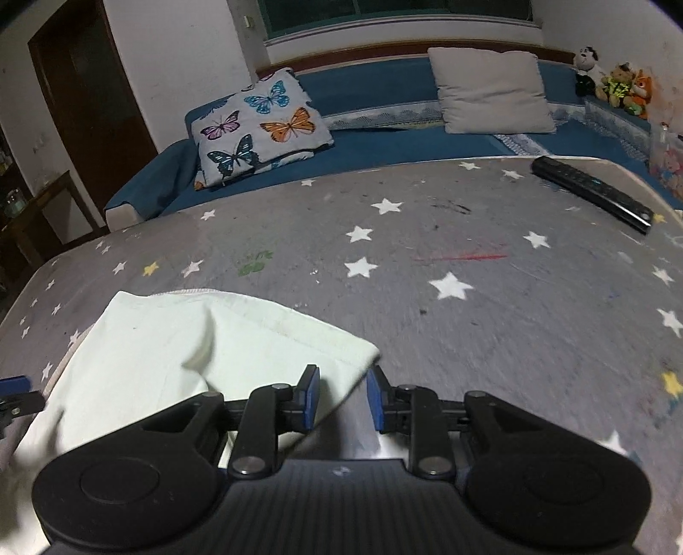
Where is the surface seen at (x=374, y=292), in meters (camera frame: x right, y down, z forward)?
(0.023, -0.002, 0.225)

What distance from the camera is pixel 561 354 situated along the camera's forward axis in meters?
0.157

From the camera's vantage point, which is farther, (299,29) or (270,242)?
(299,29)

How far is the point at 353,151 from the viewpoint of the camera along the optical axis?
1274 millimetres

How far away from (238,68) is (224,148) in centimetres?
64.1

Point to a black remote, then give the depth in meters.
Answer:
(593, 192), 0.242 meters

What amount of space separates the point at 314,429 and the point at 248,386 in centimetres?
4.6

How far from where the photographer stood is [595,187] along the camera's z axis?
243 mm

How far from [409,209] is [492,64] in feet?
4.790

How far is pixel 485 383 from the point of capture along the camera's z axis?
16.0cm

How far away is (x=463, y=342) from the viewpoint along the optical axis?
0.594ft

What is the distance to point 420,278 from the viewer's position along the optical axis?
0.226m

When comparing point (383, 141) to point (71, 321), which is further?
point (383, 141)

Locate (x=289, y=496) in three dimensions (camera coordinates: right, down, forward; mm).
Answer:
(-9, 35, 47)

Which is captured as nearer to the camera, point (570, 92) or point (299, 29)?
point (570, 92)

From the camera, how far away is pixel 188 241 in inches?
13.50

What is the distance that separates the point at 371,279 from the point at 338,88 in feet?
4.971

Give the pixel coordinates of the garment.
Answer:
[179,350]

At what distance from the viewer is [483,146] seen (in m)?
1.141
